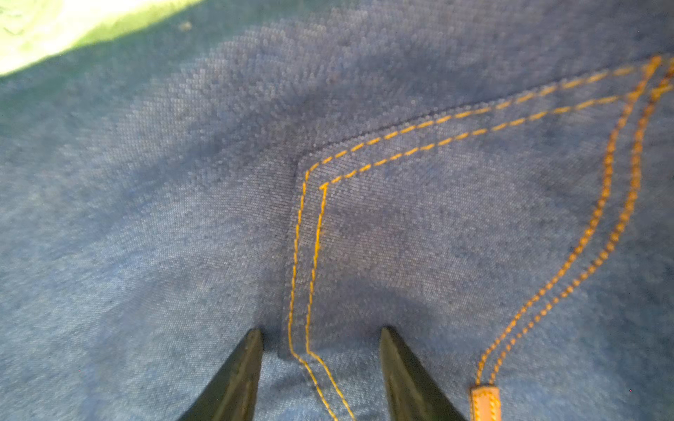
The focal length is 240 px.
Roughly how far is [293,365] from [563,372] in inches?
4.02

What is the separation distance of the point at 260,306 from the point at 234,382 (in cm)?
2.9

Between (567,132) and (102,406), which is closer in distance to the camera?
(567,132)

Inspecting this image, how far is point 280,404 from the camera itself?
9.8cm

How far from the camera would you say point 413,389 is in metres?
0.065

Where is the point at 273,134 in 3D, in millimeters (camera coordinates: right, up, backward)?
(-16, 23, -82)

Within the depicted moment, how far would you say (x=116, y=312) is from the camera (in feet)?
0.327

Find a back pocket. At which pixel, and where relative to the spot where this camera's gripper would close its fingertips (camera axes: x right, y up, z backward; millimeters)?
(474, 218), offset (54, 46, 12)

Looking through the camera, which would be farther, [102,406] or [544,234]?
[102,406]

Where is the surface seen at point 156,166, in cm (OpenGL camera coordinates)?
(-5.8, 1.3, -8.3)

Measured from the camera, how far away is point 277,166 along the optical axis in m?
0.086

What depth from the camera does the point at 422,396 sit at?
0.062 metres

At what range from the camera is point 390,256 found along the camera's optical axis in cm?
8.7

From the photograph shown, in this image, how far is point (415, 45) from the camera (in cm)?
6.9

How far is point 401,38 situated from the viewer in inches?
2.73

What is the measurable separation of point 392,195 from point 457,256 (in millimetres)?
33

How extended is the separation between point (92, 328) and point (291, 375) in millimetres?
87
